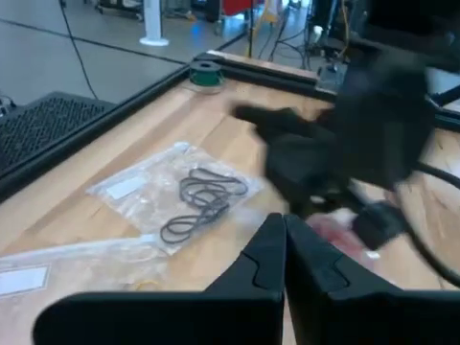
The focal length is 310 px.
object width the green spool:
6.6cm
